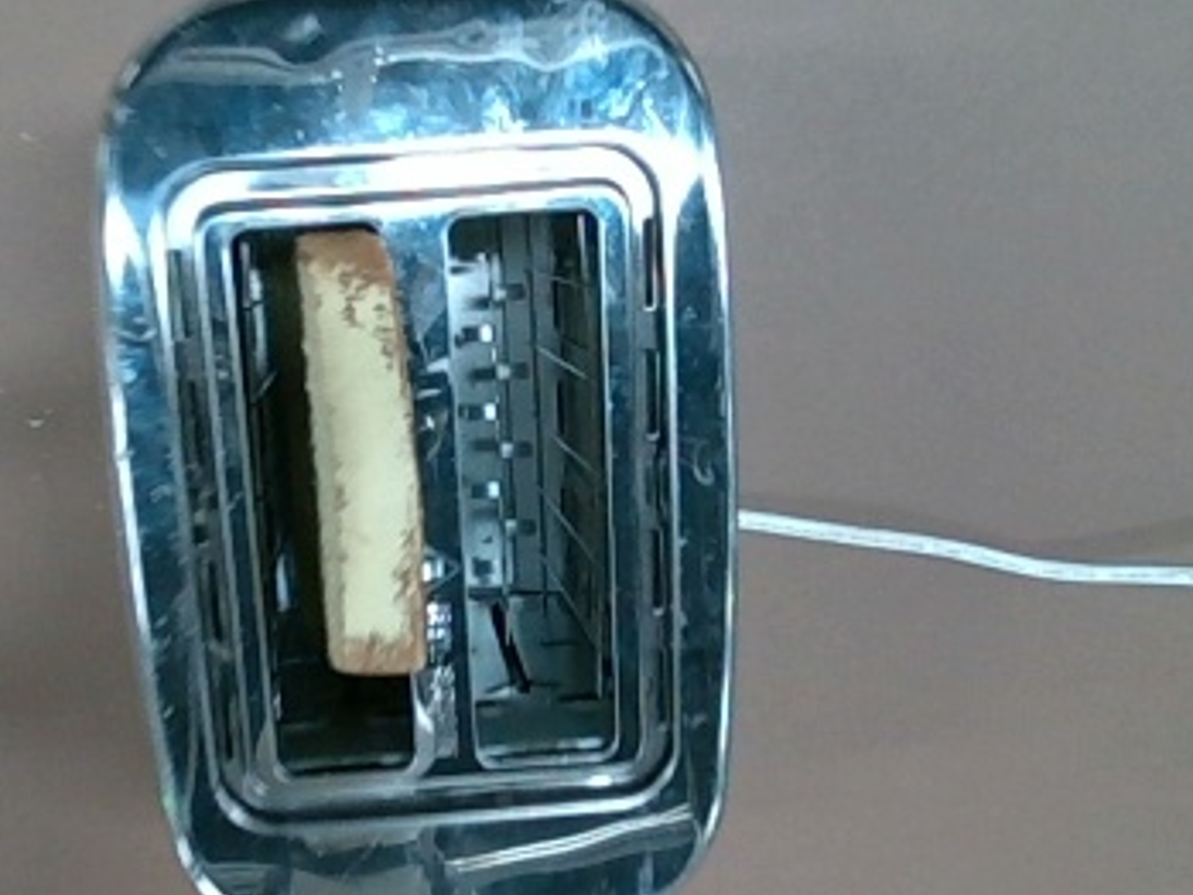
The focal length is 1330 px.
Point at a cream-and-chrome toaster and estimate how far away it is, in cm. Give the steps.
Pixel: (422, 452)
Opposite edges: (119, 472), (733, 444)
Size in the image = √((733 − 119)² + (472 − 444)²) = 615 px
Real size ≈ 15.2 cm
Depth = focal length × real size ÷ size in the image = 1330 × 15.2 ÷ 615 = 32.9 cm
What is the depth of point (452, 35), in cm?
30.1
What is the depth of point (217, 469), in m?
0.33
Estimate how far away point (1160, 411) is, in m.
0.52
